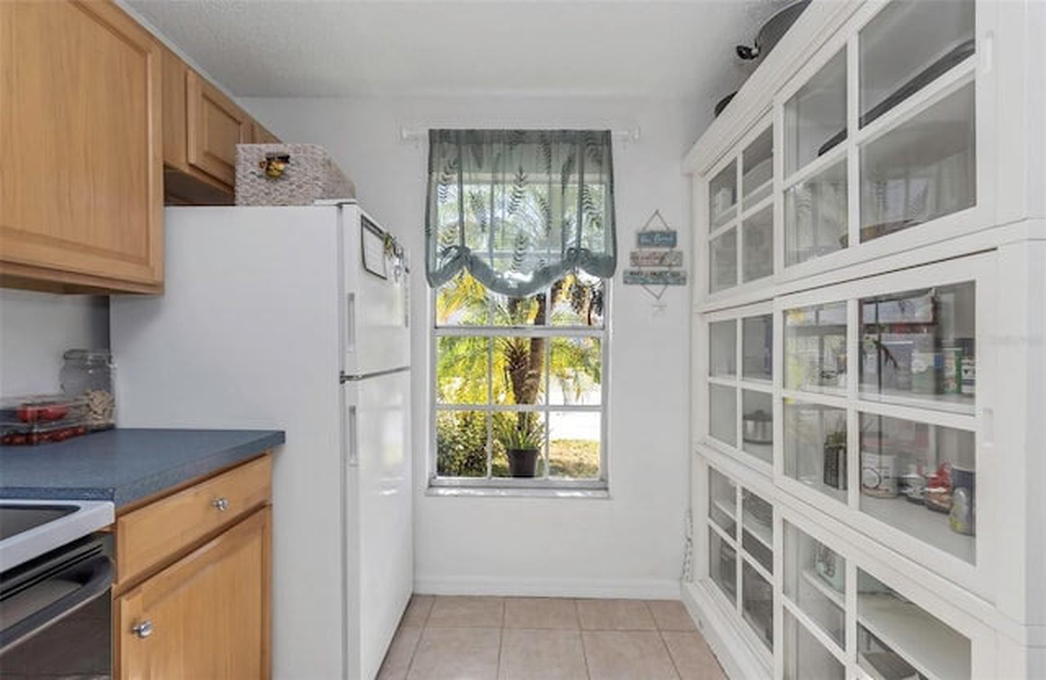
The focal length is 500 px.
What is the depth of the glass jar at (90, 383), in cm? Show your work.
Endpoints: (84, 348), (90, 429)
Physical size ≈ 26.4 cm
Size in pixels = √((90 - 84)² + (429 - 348)²) = 81 px
Distance = focal length × physical size / size in pixels = 500 × 26.4 / 81 = 163.0 cm
